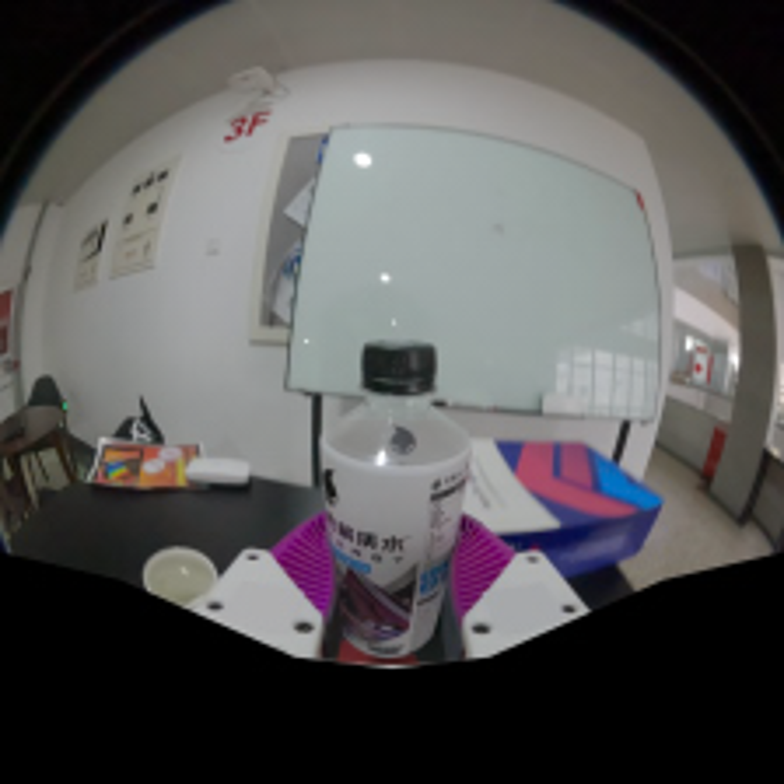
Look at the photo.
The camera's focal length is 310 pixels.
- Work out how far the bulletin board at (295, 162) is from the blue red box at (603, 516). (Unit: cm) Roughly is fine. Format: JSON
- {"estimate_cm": 158}
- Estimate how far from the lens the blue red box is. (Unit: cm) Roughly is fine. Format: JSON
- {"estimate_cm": 31}
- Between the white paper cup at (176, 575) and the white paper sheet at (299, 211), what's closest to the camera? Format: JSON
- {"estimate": "white paper cup"}
